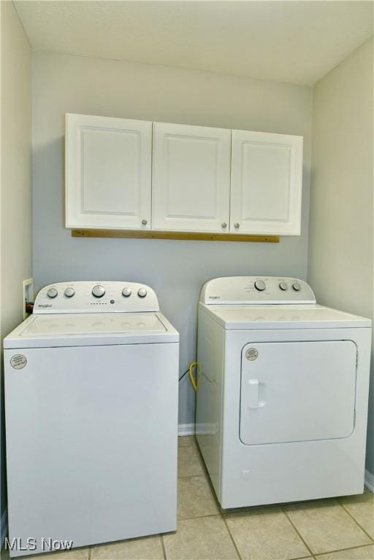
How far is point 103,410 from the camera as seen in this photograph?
1.36 meters

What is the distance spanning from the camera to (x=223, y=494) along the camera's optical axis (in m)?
1.55

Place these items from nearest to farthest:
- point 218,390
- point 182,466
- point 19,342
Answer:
1. point 19,342
2. point 218,390
3. point 182,466

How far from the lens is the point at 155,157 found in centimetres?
185

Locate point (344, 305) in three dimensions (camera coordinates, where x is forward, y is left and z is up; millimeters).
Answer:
(2023, -944, -156)

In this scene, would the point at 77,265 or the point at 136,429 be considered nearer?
the point at 136,429

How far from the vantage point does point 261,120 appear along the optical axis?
2281 millimetres

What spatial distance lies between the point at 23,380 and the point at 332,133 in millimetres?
2197

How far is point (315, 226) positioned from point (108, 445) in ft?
6.10

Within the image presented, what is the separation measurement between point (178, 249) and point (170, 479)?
131cm

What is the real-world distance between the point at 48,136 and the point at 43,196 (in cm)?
36

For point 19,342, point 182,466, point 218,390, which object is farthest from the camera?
point 182,466

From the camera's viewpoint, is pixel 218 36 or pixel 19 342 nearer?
pixel 19 342

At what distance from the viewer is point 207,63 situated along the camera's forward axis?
6.84 feet

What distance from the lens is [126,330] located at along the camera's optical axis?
1.42 metres

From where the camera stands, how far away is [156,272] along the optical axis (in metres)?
2.19

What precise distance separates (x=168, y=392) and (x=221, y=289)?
0.85 metres

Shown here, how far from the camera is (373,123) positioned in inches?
70.1

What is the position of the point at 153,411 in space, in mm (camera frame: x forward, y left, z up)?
(1400, 141, -547)

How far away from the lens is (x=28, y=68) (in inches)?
75.4

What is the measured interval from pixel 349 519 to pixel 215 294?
1.29 meters

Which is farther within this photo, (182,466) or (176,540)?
(182,466)

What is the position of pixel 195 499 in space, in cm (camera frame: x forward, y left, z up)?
(171, -4, -112)
